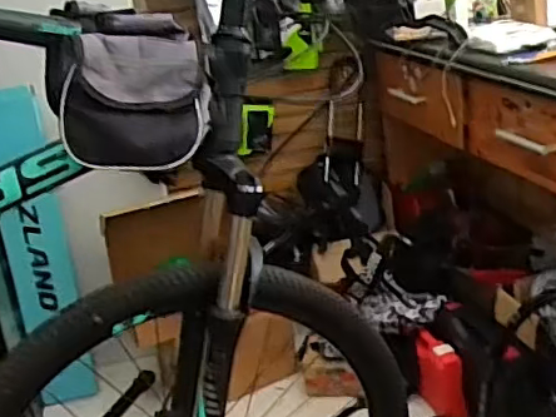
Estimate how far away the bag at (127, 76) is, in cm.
77.9
